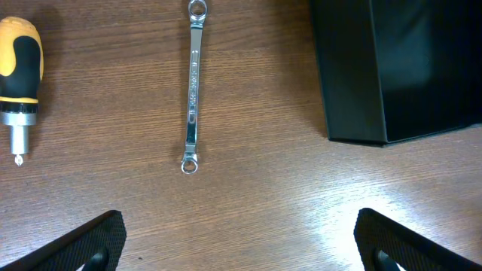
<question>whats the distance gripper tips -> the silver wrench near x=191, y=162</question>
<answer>15.6 centimeters</answer>
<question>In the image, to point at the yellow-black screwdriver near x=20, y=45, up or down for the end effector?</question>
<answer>Up</answer>
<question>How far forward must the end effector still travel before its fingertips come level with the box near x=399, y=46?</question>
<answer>22.3 centimeters</answer>
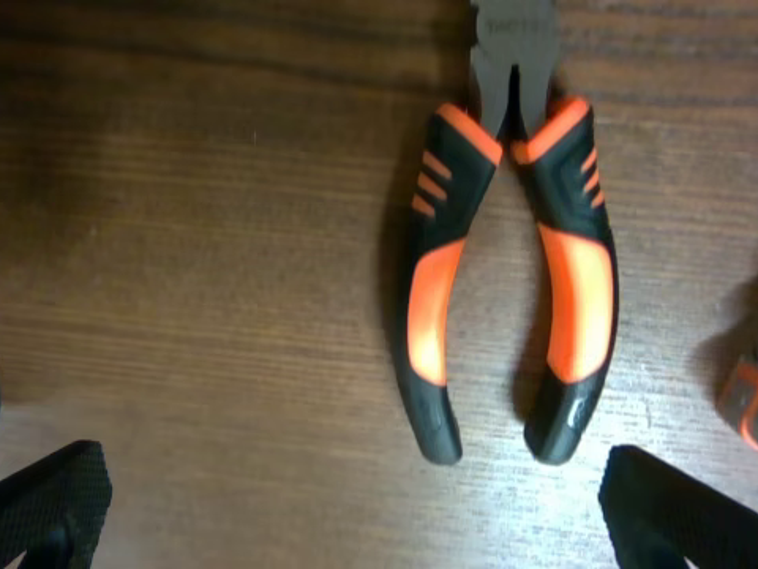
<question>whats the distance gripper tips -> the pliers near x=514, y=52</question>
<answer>9.3 centimeters</answer>
